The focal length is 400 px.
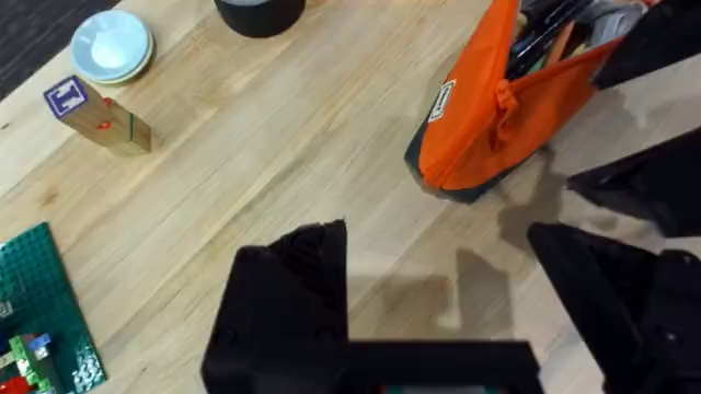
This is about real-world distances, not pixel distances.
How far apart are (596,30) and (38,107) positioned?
1.781ft

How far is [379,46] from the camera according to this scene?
0.404 m

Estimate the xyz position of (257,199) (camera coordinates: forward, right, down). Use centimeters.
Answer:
(37.3, -8.4, -0.1)

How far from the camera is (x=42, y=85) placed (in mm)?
414

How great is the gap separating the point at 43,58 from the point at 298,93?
1536mm

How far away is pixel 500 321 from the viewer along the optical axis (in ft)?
1.105

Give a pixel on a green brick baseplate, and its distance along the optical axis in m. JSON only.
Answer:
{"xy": [44, 301], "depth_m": 0.357}

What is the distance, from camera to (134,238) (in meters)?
0.371

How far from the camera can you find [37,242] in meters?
0.372

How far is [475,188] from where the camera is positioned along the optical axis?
1.166 ft

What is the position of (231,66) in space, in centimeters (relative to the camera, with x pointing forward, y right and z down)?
(40.7, -11.8, -13.8)

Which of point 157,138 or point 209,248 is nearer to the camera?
point 209,248

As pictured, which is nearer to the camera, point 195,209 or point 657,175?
point 657,175

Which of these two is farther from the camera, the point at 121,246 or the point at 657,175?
the point at 121,246

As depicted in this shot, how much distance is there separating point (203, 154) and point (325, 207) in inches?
5.18

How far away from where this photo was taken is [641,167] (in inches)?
8.30

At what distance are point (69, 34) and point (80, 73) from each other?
136.6 centimetres

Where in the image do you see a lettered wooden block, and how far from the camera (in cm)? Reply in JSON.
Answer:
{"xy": [94, 113], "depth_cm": 32.0}

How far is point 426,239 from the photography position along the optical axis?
35.6 cm
